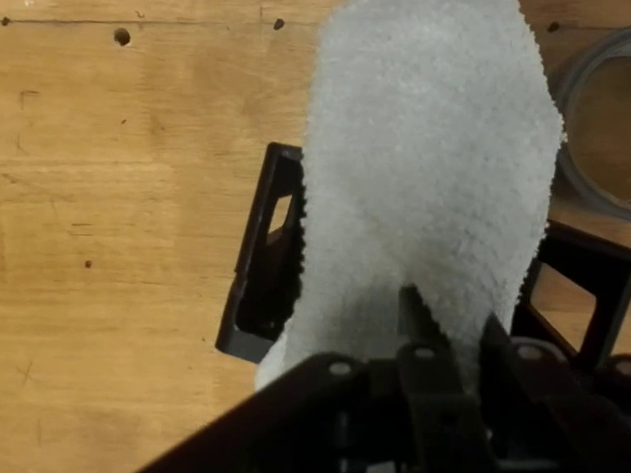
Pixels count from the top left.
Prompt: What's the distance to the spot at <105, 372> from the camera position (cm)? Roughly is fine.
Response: 37 cm.

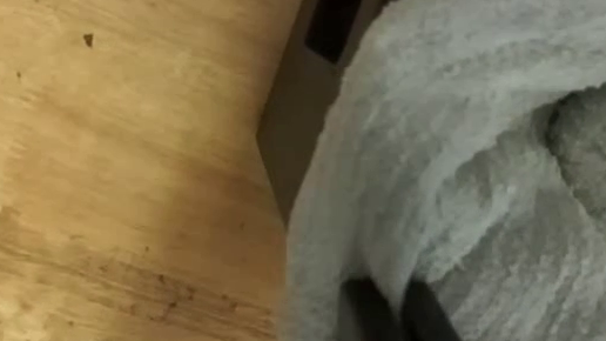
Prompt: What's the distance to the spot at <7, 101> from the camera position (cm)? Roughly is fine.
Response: 30 cm.

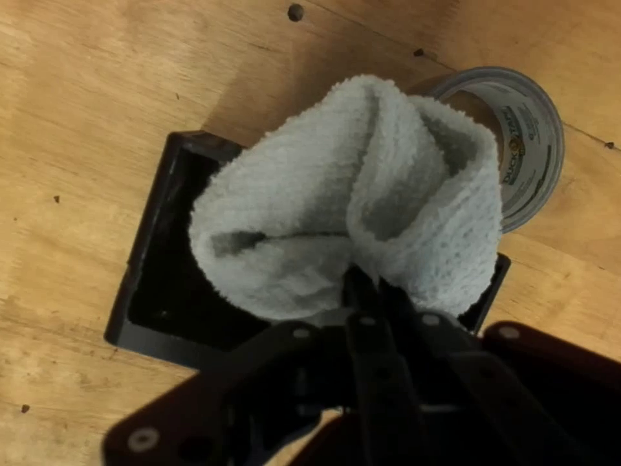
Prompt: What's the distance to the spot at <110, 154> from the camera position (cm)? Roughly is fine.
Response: 28 cm.

